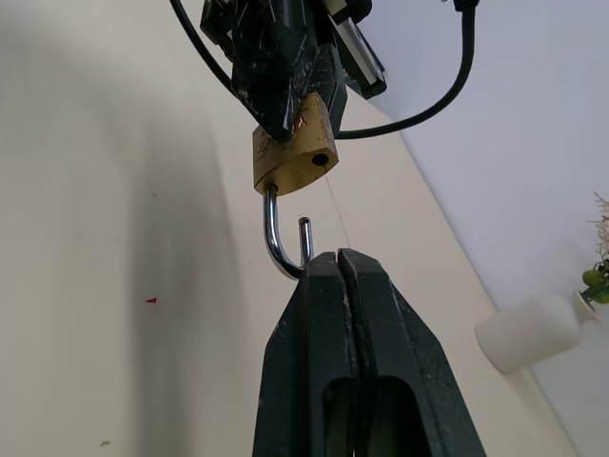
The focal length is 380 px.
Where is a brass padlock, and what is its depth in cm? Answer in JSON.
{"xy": [290, 164], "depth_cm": 12.4}
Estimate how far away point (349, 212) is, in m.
0.456
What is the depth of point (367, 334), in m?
0.065
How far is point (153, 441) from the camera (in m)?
0.177
